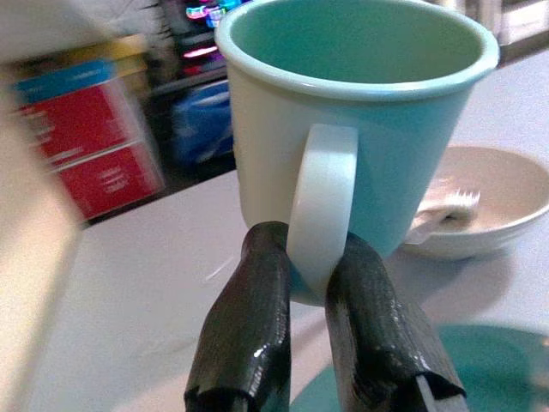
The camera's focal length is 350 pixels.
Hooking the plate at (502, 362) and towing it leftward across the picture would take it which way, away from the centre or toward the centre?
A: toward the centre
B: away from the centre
A: toward the centre

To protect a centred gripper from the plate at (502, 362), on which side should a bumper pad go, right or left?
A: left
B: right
B: right

